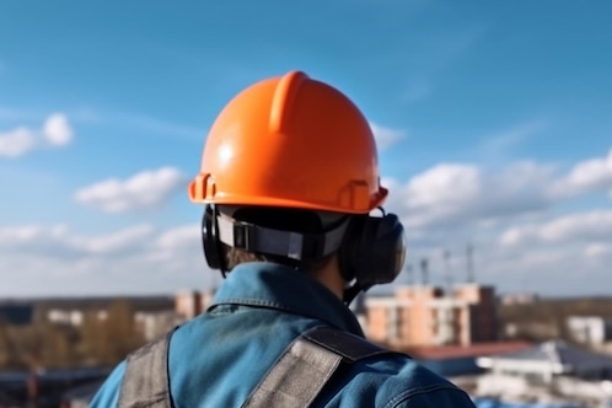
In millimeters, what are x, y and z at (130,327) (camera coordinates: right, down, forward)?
(-12058, 8501, 54339)

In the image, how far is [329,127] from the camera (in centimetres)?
187

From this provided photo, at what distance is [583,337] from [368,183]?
75.4 metres

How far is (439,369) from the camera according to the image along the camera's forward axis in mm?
34450

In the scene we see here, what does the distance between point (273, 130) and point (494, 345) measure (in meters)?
43.4

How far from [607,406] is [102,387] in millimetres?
19425

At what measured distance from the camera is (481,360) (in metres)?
35.1

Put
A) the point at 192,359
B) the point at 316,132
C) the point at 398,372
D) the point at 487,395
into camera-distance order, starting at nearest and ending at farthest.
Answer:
1. the point at 398,372
2. the point at 192,359
3. the point at 316,132
4. the point at 487,395

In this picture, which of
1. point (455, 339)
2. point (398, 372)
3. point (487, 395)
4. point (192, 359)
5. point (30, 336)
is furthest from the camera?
point (30, 336)

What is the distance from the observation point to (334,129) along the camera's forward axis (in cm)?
187

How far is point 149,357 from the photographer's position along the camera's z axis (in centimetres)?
168

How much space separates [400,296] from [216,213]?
54.3 metres

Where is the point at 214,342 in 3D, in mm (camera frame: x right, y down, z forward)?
(-182, 275, 1573)

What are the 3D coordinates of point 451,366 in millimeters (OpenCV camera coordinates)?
(6642, 7425, 36015)

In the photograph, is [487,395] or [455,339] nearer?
[487,395]

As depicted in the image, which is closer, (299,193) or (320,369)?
(320,369)

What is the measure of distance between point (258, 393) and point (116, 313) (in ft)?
178

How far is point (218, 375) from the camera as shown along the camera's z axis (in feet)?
4.98

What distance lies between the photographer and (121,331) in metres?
53.3

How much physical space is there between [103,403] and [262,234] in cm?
53

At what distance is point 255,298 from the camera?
1574mm

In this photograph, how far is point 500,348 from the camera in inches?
1662

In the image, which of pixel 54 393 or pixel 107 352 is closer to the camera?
pixel 54 393
